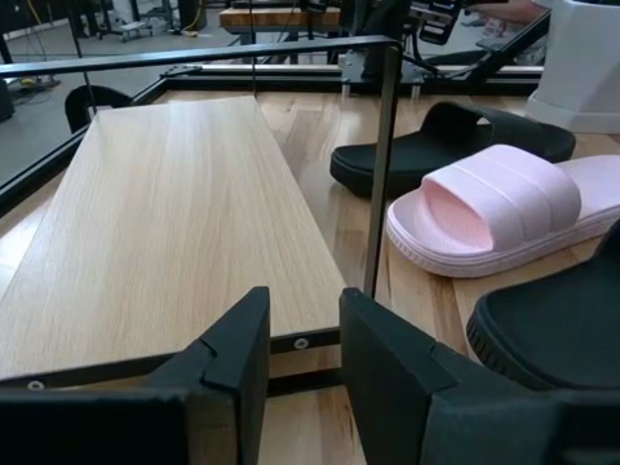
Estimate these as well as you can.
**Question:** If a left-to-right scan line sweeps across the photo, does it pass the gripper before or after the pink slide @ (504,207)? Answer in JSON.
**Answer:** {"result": "before"}

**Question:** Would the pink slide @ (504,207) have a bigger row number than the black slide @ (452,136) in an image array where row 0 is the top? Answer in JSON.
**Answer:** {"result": "yes"}

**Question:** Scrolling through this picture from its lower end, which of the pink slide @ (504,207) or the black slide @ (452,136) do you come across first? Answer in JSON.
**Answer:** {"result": "the pink slide"}

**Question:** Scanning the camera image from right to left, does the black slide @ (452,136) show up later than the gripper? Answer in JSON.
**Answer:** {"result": "no"}

